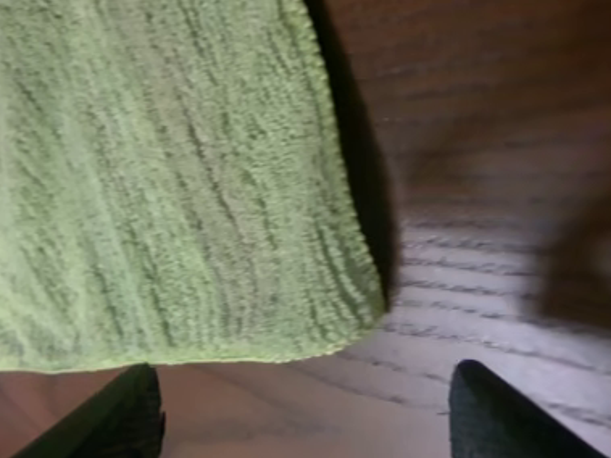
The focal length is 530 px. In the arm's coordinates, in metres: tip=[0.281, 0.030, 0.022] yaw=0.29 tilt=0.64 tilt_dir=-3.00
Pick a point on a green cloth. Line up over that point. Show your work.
Green cloth: at (97, 68)
Spot straight below the gripper: (391, 317)
Offset right in the picture ≈ -0.109 m
Offset up in the picture ≈ 0.051 m
Picture right, in the arm's axes = (cos(yaw), sin(yaw)) = (cos(0.29), sin(0.29)) = (0.958, 0.286)
Picture up, in the arm's axes = (-sin(yaw), cos(yaw)) = (-0.286, 0.958)
Move = offset right · picture right + offset up · picture up = -0.109 · (0.958, 0.286) + 0.051 · (-0.286, 0.958) = (-0.119, 0.018) m
Goal = tip + move = (0.281, 0.030) + (-0.119, 0.018) = (0.162, 0.048) m
Length of the move = √((-0.119)² + 0.018²) = 0.120 m
Lined up before moving (within 0.02 m)? 0.120 ≥ 0.02, so no
